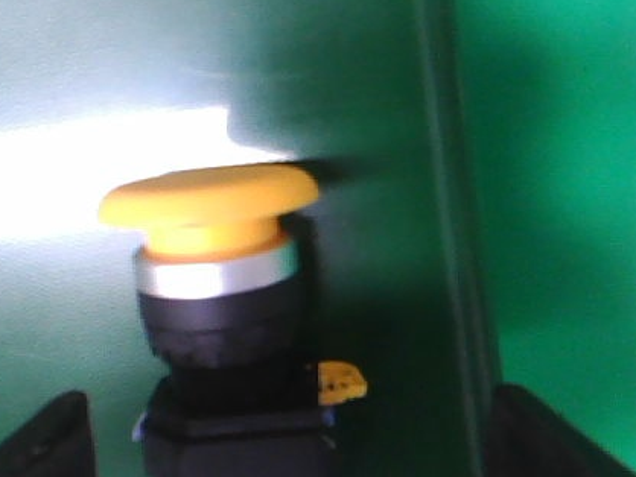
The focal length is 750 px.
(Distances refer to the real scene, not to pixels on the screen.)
straight-line distance the point at (563, 459) to the point at (201, 353): 2.5 in.
distance the point at (206, 240) to the point at (537, 195): 4.5 in.
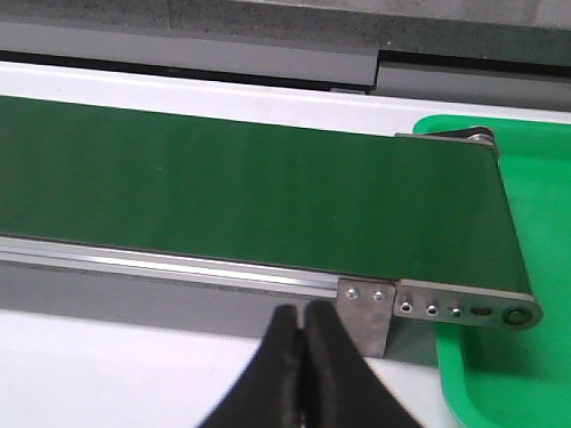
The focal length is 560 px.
straight-line distance the point at (24, 180) to the point at (2, 355): 4.4 in.
distance the point at (133, 281) to the point at (65, 161): 3.8 in.
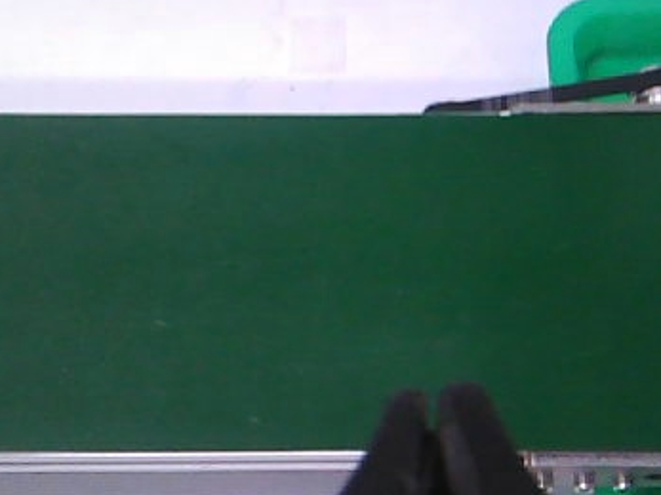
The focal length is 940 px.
straight-line distance the point at (328, 8) to the point at (292, 419): 10.7 in.
distance the point at (360, 223) to the point at (313, 160): 1.5 in.
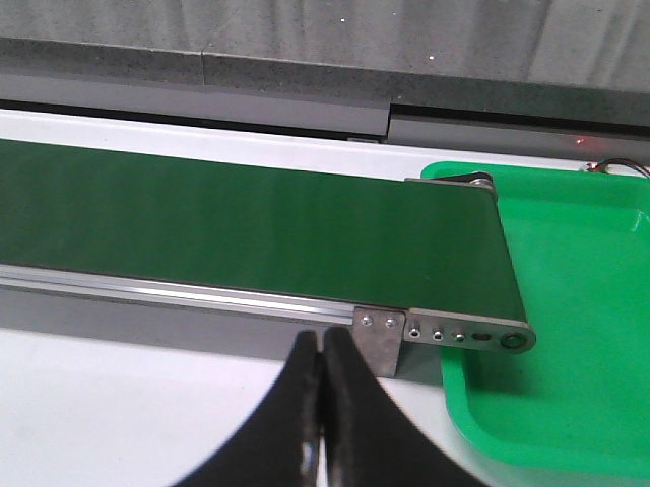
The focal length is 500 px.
straight-line distance the point at (242, 119) to the point at (451, 139): 10.4 in.
distance the point at (21, 265) to the point at (274, 324): 7.1 in.
